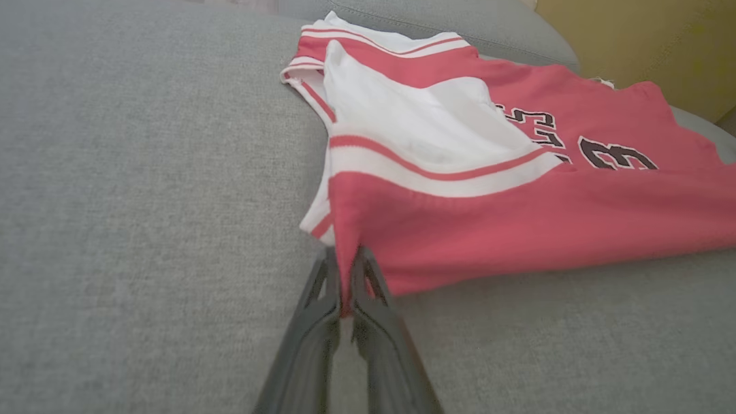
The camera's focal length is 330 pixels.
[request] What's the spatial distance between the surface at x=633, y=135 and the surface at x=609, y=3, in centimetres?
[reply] 56.8 cm
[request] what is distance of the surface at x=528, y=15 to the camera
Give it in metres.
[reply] 0.721 m
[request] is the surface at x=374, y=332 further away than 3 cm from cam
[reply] yes
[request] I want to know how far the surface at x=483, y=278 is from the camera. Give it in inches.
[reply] 6.1 in
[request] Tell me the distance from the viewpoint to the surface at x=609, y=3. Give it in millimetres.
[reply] 687 mm
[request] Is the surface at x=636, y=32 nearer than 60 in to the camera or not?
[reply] yes
